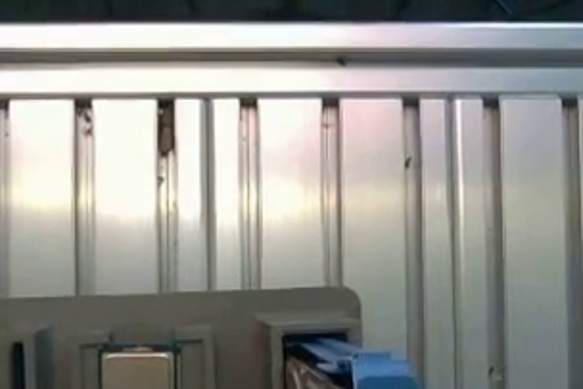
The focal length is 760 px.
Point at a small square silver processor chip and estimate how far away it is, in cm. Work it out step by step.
Pixel: (137, 384)
Endpoints: (100, 386), (175, 386)
Size in the image = 175 - 100 = 75 px
Physical size ≈ 3.4 cm
Depth = focal length * physical size / size in the image = 760 * 3.4 / 75 = 34.5 cm
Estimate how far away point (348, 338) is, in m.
0.352
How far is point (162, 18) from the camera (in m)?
1.211
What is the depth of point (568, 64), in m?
0.378
